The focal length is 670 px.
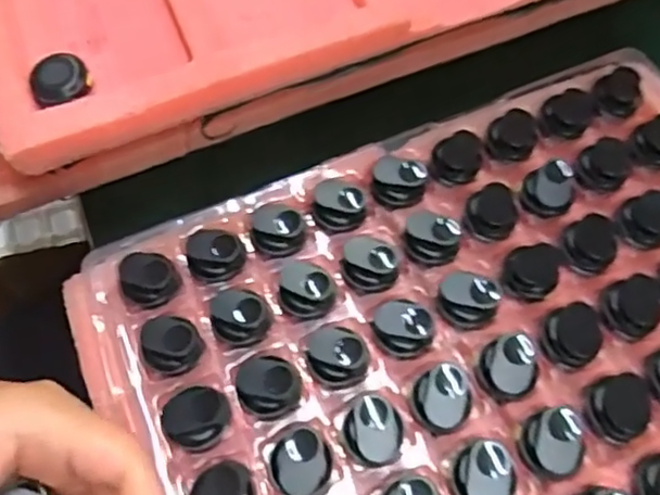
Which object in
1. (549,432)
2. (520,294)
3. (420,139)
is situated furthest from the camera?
(420,139)

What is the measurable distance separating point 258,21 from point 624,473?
0.923 feet

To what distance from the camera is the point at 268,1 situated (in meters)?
0.356

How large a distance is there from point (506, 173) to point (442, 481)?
0.169 m

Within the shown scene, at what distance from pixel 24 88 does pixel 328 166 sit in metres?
0.165

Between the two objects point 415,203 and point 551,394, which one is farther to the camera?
point 415,203

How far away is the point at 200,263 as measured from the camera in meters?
0.352

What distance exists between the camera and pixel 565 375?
0.337 meters

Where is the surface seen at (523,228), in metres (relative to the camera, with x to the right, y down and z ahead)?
(0.104, -0.011, 0.371)

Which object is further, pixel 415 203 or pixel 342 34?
pixel 415 203

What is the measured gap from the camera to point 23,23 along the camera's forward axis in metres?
0.351

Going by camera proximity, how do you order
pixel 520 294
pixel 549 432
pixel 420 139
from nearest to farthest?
pixel 549 432, pixel 520 294, pixel 420 139

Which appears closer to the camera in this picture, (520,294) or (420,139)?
(520,294)

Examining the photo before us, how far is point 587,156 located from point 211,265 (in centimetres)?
22.0

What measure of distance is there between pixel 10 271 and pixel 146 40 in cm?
40.2

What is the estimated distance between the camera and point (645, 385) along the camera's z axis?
33.1 cm

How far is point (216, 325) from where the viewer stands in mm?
339

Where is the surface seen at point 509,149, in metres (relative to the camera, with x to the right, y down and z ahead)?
(0.101, -0.057, 0.385)

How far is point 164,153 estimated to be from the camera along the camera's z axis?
40.5 centimetres

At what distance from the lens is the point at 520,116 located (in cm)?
39.0

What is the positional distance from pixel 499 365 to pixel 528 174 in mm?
116

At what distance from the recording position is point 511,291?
35.8 centimetres

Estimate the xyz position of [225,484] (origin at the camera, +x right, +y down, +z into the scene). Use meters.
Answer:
(-0.046, 0.100, 0.297)
